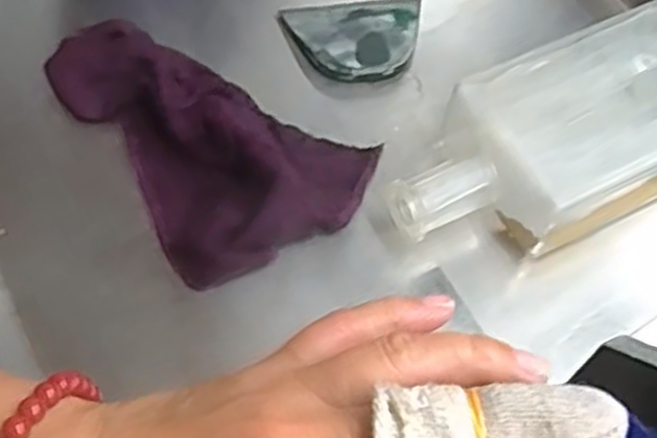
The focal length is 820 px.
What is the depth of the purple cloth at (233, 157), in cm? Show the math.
Edge pixels: (45, 65), (352, 218)
Physical span ≈ 18.0 cm
Apparent span = √((352 − 45)² + (218 − 65)²) = 343 px
Depth = focal length × physical span ÷ apparent span = 820 × 18.0 ÷ 343 = 43.0 cm
